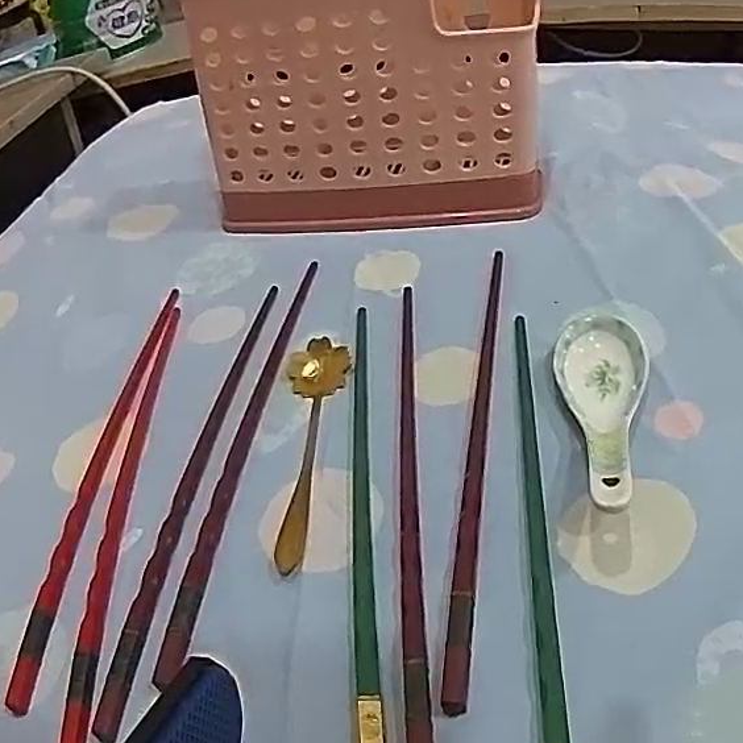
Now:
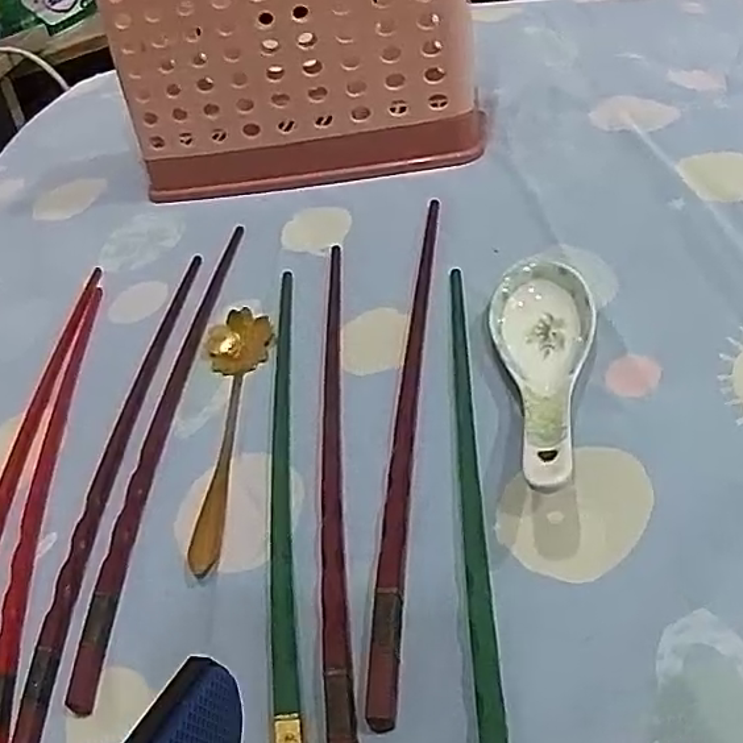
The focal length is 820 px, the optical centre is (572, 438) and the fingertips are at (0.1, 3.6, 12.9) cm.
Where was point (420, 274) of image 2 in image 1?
[487, 318]
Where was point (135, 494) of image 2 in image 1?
[220, 498]
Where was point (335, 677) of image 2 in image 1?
[413, 666]
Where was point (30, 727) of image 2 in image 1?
[114, 702]
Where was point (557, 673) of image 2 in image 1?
[611, 670]
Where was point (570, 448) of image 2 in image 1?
[630, 476]
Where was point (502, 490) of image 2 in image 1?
[564, 512]
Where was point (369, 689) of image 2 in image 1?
[443, 677]
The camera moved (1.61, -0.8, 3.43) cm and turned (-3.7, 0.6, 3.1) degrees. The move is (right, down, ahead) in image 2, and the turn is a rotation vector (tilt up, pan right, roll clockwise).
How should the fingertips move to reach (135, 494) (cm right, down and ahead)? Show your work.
Match in image 1: (220, 498)
Lens distortion: too large to triangulate
Depth by eye: about 25.0 cm
Right of the camera: about -14.9 cm
Down from the camera: about 1.9 cm
From the fingertips = (right, down, depth) - fingertips = (-14.9, 1.9, 25.0) - (0.1, 3.6, 12.9) = (-15.0, -1.7, 12.1) cm
Between the fingers? no
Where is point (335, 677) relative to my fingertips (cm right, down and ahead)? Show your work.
Match in image 1: (413, 666)
Lens distortion: too large to triangulate
Depth by eye: about 20.2 cm
Right of the camera: about -6.2 cm
Down from the camera: about 6.3 cm
From the fingertips = (right, down, depth) - fingertips = (-6.2, 6.3, 20.2) - (0.1, 3.6, 12.9) = (-6.3, 2.7, 7.3) cm
Between the fingers? no
